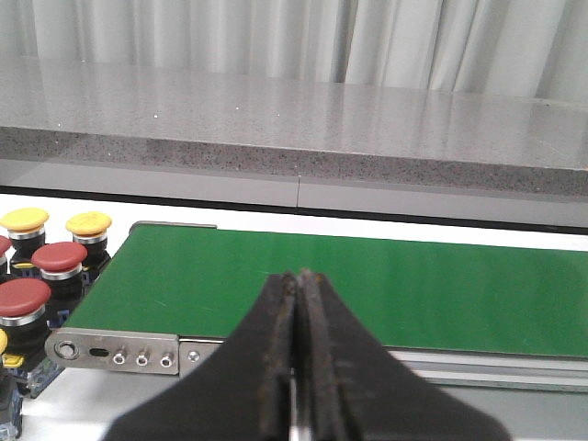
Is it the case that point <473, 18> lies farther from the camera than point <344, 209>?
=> Yes.
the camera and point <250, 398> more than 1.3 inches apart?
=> Yes.
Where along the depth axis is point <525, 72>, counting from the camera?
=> About 45.7 inches.
